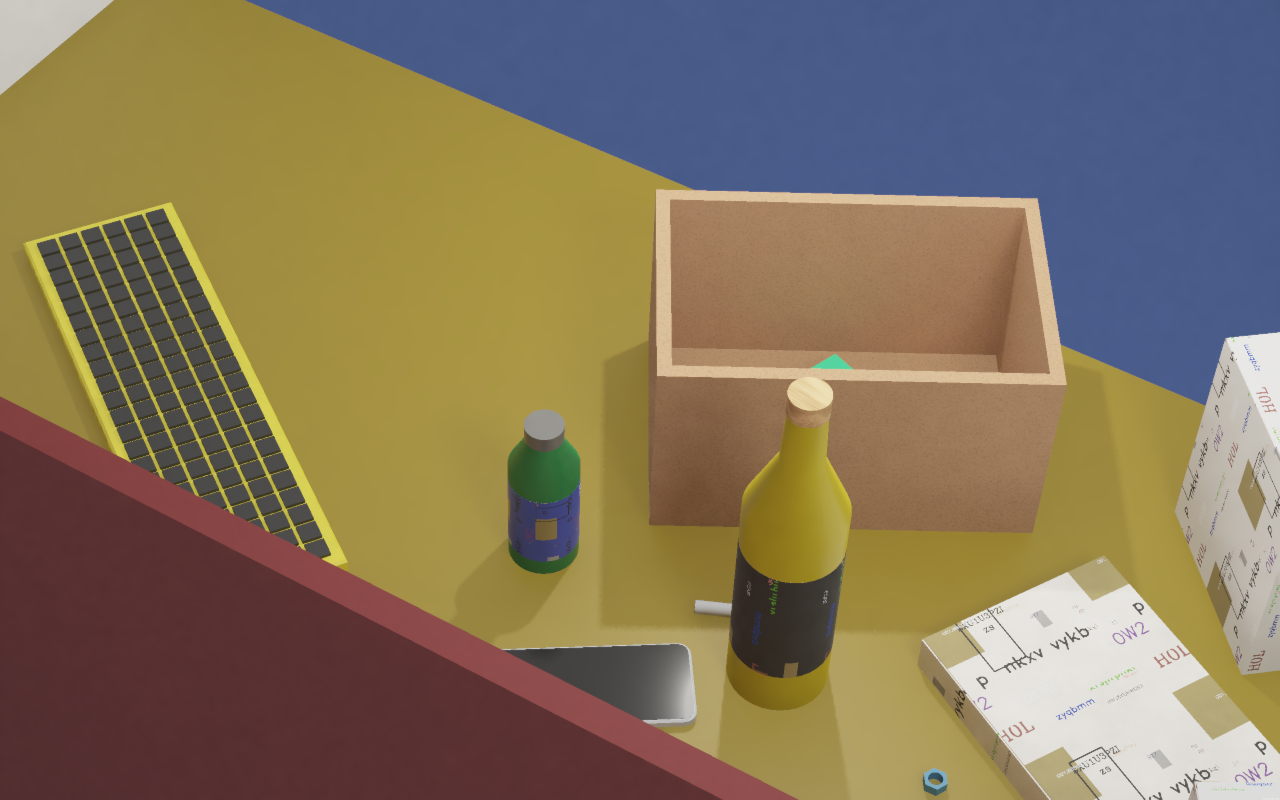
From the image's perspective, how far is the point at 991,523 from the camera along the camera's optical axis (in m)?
1.948

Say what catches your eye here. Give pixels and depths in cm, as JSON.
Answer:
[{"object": "bottle", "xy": [543, 496], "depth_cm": 184.6}, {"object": "nut", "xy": [937, 776], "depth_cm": 179.4}]

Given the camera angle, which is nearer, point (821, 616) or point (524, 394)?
point (821, 616)

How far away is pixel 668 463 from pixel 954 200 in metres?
0.311

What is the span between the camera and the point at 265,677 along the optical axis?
1.423m

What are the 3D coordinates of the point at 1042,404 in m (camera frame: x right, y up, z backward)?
(0.297, -0.003, -1.847)

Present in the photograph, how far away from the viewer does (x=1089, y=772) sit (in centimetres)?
176.8

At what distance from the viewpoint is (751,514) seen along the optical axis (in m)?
1.707

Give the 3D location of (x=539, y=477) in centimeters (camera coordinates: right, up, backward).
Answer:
(-7.4, -5.7, -183.8)

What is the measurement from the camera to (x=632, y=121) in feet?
11.010

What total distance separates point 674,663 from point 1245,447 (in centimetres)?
44.5

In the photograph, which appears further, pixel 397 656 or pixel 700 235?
pixel 700 235

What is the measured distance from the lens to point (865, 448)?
188.3 cm

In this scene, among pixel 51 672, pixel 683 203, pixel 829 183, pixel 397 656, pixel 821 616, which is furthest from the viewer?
pixel 829 183

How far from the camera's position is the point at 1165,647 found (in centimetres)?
184.5

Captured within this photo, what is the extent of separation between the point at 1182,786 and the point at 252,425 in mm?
766

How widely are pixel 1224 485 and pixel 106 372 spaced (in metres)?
0.883

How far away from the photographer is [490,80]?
11.167 feet
